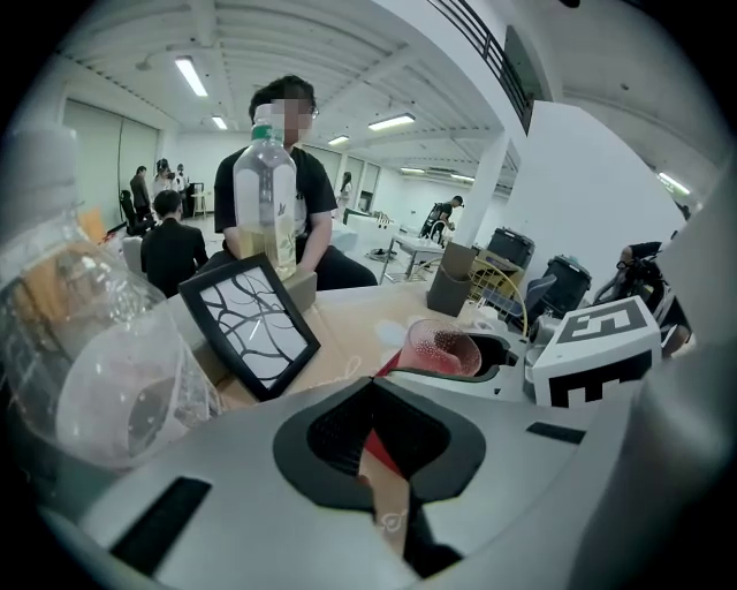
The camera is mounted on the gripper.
Guess how far point (464,289) is from the lens.
[a] 15 inches
[b] 7 inches
[c] 21 inches
[d] 10 inches
[a]
Guess how far point (466,304) is from the lens.
[a] 6 inches
[b] 18 inches
[c] 10 inches
[b]
Guess how far point (215,305) is from the lens.
[a] 3 inches
[b] 5 inches
[b]
Guess how far point (249,400) is from the lens.
[a] 12 inches
[b] 6 inches
[b]
Guess how far point (447,178) is from the lens.
[a] 159 inches
[b] 73 inches
[a]
Guess how far point (412,193) is from the lens.
[a] 185 inches
[b] 98 inches
[a]
